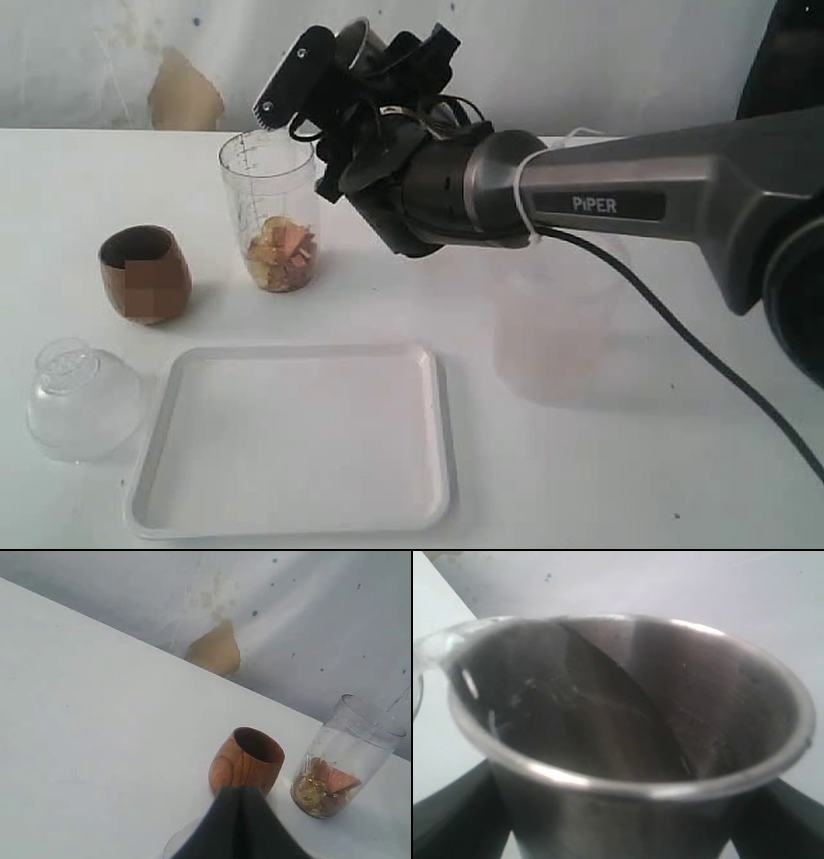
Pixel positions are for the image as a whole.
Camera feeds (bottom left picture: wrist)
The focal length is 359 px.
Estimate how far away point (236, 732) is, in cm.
40.7
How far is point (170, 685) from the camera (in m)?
0.61
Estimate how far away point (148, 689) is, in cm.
56.8
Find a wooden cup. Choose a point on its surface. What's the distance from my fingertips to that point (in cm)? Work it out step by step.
Where the fingertips would meet: pixel (238, 806), depth ≈ 12.0 cm
Wooden cup: pixel (248, 759), depth ≈ 36.7 cm
Forward = object depth − fingertip depth = 36.7 − 12.0 = 24.7 cm
Right of the fingertips ≈ 1.4 cm
Down from the fingertips ≈ 1.8 cm
Distance = √(forward² + right² + down²) = √(24.7² + 1.4² + 1.8²) = 24.8 cm
